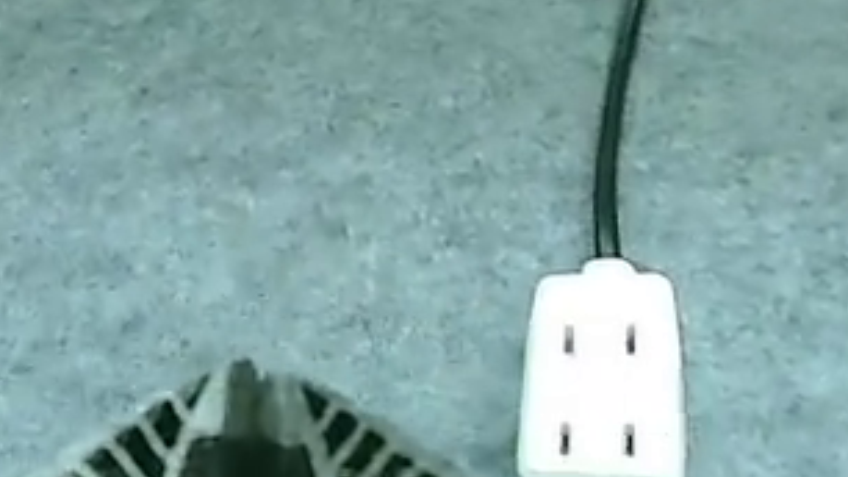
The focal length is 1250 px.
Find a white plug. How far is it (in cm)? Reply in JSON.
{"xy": [605, 425], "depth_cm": 23.1}
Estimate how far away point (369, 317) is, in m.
0.279
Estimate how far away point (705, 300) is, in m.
0.264
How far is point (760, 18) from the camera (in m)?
0.308
